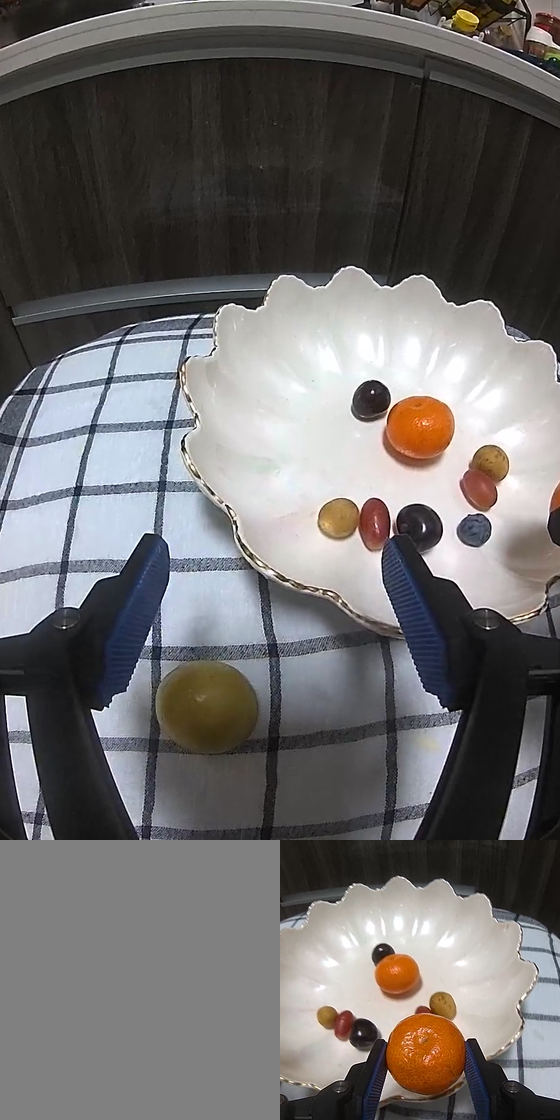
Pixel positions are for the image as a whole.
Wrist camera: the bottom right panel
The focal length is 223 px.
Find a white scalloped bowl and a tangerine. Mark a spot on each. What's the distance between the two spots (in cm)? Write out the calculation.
White scalloped bowl: pixel (307, 968), depth: about 25.2 cm
Tangerine: pixel (396, 974), depth: about 21.9 cm
Gap across the image: about 12.0 cm
Depth gap = 25.2 - 21.9 = 3.3 cm
Total distance = sqrt(gap across the image^2 + depth gap^2) = sqrt(12.0^2 + 3.3^2) = 12.4 cm
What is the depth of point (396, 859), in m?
0.458
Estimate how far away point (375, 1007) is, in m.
0.235
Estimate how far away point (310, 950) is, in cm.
25.9
